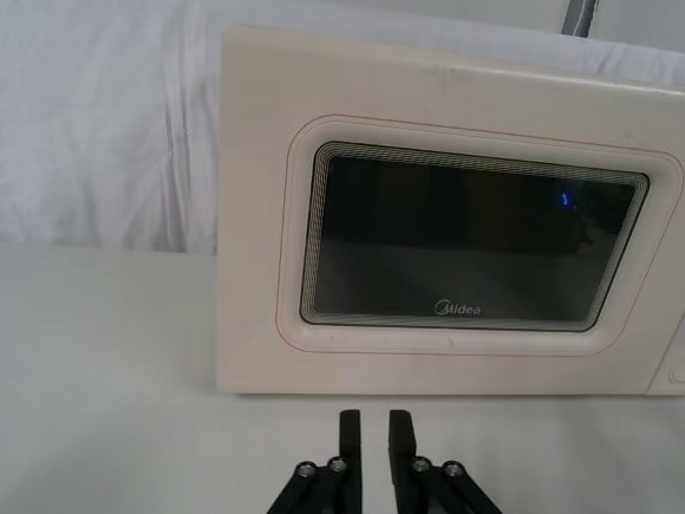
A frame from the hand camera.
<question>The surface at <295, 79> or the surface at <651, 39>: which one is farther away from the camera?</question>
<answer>The surface at <651, 39></answer>
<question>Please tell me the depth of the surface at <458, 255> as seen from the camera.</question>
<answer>Roughly 32.1 centimetres</answer>
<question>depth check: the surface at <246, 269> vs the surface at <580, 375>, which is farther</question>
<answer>The surface at <580, 375></answer>
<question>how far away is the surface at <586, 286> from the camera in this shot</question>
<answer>Roughly 34.6 centimetres</answer>
